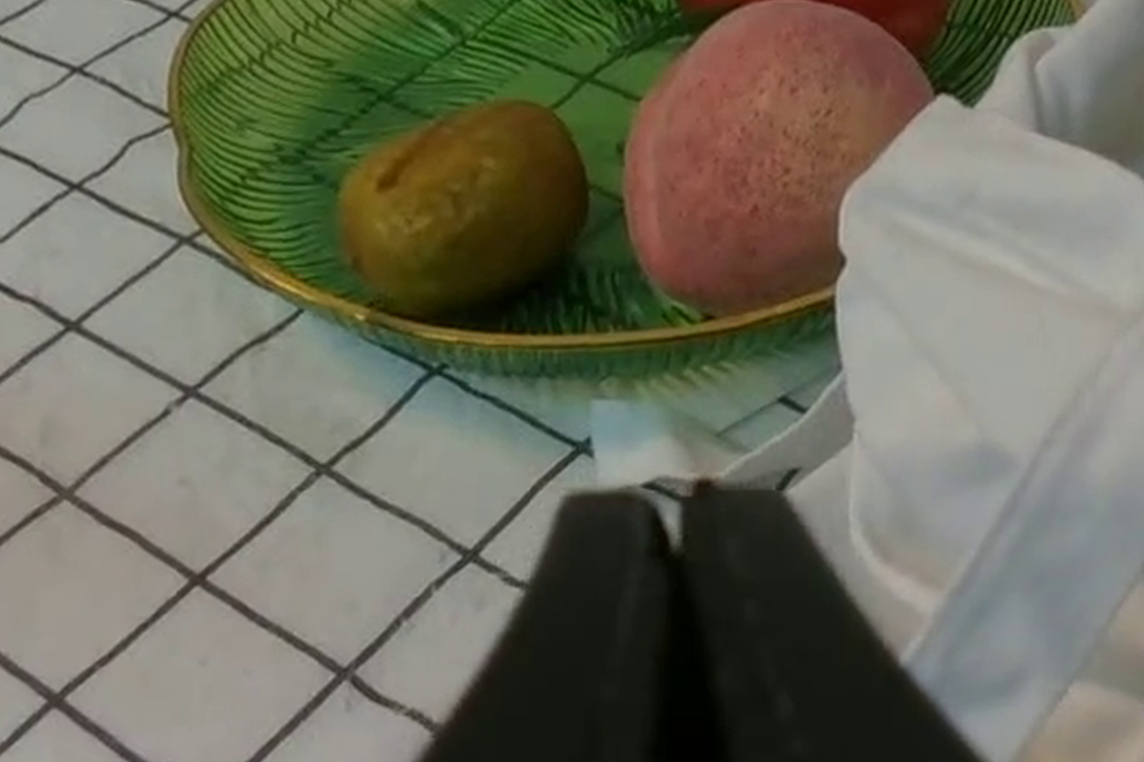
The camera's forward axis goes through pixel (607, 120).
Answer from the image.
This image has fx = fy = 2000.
Question: Estimate where the peach is relative to the camera in 3D, returning x, y, z in centimeters with axes x forward, y left, z up.
Answer: 46.2, -3.9, 0.3

